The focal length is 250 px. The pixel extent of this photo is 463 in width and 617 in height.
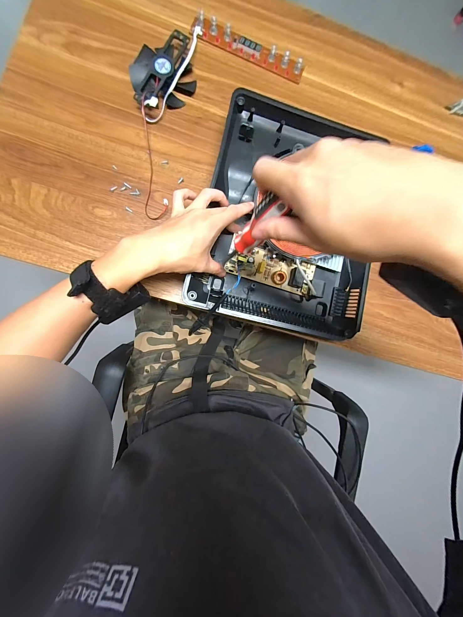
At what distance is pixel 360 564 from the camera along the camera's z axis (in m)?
0.208

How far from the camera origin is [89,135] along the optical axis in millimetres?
394

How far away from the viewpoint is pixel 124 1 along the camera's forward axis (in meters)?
0.416

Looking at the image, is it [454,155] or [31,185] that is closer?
[31,185]

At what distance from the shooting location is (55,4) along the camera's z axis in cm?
39.4

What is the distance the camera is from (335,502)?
0.866 feet

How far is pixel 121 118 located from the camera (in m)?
0.401

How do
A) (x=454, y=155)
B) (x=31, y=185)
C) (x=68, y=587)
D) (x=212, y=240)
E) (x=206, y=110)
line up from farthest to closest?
1. (x=454, y=155)
2. (x=206, y=110)
3. (x=31, y=185)
4. (x=212, y=240)
5. (x=68, y=587)

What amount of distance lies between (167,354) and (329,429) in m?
0.501

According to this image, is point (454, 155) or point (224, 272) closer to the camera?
point (224, 272)

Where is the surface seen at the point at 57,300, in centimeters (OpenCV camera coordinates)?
(-18.0, -0.9, 25.4)

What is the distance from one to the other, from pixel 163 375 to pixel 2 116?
0.512 m

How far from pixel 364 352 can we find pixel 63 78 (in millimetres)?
676

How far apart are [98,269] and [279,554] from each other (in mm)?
324

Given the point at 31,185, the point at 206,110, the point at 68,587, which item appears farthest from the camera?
the point at 206,110

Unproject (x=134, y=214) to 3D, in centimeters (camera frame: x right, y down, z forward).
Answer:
(-15.8, -15.2, 39.8)

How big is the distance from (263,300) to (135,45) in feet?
1.586

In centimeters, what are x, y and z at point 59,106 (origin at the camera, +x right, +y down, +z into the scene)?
(-27.1, -31.8, 38.7)

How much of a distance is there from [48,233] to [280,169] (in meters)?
0.377

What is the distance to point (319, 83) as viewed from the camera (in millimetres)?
461

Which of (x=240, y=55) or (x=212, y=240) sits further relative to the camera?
(x=240, y=55)

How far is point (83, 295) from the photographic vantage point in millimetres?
263

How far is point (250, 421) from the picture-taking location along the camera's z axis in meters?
0.432
